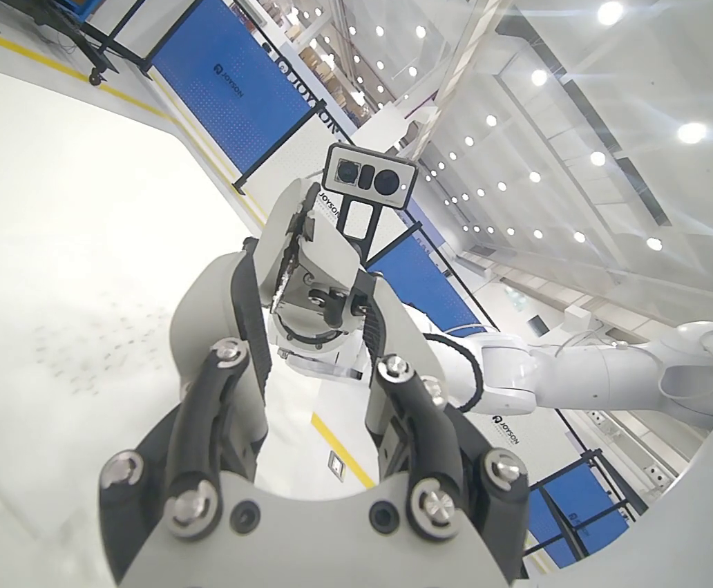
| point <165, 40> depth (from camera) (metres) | 3.02 |
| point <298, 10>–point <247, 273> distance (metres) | 6.74 |
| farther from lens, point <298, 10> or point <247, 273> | point <298, 10> |
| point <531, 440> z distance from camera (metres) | 3.78 |
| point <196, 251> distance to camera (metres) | 0.48 |
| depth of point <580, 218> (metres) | 5.29 |
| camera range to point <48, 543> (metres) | 0.15 |
